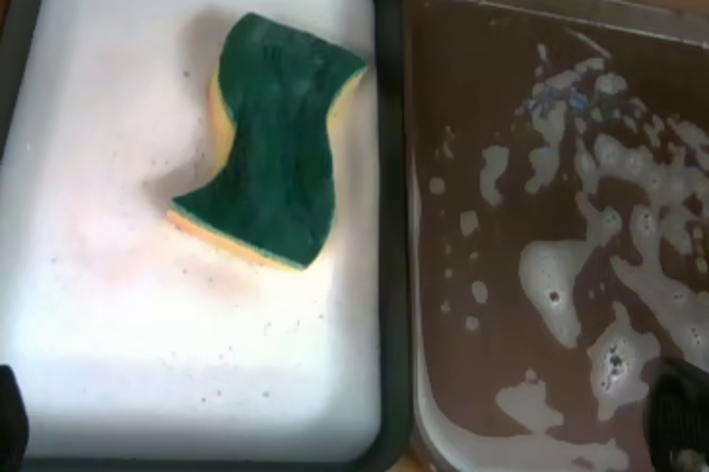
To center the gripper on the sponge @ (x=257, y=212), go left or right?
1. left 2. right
1
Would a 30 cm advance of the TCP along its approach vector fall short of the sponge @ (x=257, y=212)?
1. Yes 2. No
2
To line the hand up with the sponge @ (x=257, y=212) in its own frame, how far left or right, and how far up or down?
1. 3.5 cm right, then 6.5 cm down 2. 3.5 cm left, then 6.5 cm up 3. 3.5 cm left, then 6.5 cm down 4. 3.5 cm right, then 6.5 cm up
3
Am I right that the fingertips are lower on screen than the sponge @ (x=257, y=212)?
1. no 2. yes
2
